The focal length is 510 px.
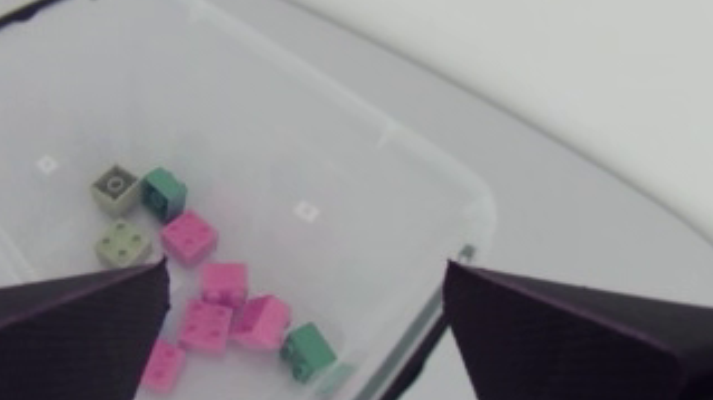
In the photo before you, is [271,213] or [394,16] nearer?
[271,213]

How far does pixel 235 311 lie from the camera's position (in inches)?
13.30

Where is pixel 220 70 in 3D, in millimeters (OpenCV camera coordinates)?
(-83, -79, 295)

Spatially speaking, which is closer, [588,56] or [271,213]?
[271,213]

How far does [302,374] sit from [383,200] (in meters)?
0.134

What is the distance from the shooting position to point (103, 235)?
1.146ft

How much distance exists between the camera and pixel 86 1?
0.891ft

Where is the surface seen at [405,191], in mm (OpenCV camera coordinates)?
(25, -4, 261)

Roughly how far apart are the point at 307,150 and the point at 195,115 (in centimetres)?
9.5

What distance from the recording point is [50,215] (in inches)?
13.99

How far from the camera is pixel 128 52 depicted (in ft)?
1.059

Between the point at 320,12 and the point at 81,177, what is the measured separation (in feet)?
1.263

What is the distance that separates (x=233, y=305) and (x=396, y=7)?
1.311 feet

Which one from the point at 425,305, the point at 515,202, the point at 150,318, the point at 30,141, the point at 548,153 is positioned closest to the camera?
the point at 150,318

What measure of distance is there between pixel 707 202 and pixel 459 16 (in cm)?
39.0

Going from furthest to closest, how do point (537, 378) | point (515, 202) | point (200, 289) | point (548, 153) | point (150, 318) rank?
point (548, 153) > point (515, 202) > point (200, 289) > point (150, 318) > point (537, 378)

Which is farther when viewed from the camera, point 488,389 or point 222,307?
point 222,307

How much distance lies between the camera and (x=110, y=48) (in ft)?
1.018

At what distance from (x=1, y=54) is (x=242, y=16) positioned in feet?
1.222

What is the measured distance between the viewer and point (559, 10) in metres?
0.479

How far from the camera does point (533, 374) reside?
0.077 metres

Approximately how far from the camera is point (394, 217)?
272 mm

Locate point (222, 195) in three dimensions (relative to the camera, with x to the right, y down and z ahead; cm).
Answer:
(-9.6, -0.2, 35.6)
